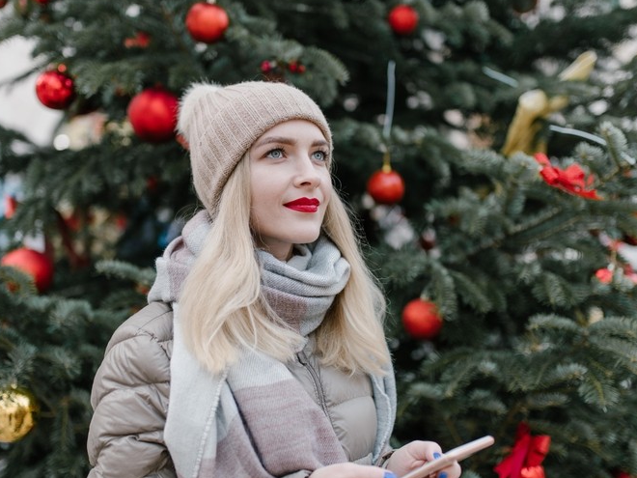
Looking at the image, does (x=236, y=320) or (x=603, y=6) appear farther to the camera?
(x=603, y=6)

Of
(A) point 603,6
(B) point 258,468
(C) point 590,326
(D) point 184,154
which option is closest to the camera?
(B) point 258,468

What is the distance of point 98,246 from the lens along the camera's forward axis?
2.91 m

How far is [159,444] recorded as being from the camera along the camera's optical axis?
1.21m

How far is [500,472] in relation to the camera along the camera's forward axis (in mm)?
1886

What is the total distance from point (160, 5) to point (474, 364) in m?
1.39

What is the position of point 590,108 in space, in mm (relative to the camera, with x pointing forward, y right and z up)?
(2581, 1041, 500)

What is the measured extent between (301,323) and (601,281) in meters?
0.95

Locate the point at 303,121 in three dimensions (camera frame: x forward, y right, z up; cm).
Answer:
(143, -3, 26)

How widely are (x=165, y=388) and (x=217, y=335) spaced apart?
14 cm

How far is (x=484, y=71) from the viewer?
257 centimetres

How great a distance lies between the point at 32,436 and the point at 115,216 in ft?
3.66

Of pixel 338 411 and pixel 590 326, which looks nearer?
pixel 338 411

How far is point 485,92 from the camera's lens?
8.39 ft

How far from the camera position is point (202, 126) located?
1.44 metres

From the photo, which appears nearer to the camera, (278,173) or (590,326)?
(278,173)

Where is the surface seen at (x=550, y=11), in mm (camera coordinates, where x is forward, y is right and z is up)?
(3060, 1055, 1038)

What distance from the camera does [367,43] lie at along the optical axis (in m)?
2.63

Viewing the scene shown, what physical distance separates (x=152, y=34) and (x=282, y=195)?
98 centimetres

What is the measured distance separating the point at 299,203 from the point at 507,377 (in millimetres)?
839

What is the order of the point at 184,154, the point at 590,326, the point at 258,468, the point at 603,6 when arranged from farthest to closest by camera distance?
the point at 603,6
the point at 184,154
the point at 590,326
the point at 258,468

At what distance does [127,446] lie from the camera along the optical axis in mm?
1187

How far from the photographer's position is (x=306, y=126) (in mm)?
1431
